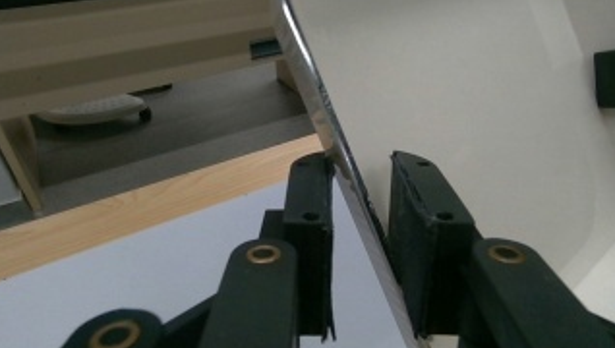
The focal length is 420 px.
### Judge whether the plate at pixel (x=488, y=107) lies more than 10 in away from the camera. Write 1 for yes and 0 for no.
0

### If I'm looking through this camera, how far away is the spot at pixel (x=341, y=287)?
0.314 m.

